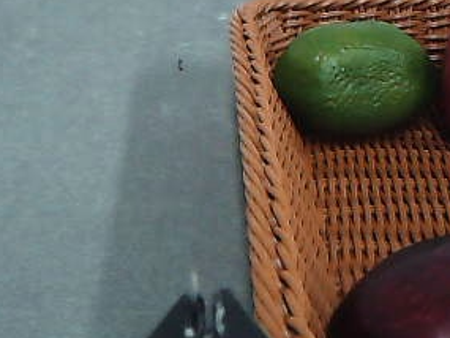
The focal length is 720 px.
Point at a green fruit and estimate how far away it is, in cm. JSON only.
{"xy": [356, 78], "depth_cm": 34.0}
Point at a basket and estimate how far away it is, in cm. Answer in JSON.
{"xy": [330, 206], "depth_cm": 32.3}
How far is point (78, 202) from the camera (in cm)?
34.7
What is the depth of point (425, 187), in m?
0.339
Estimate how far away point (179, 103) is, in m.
0.431
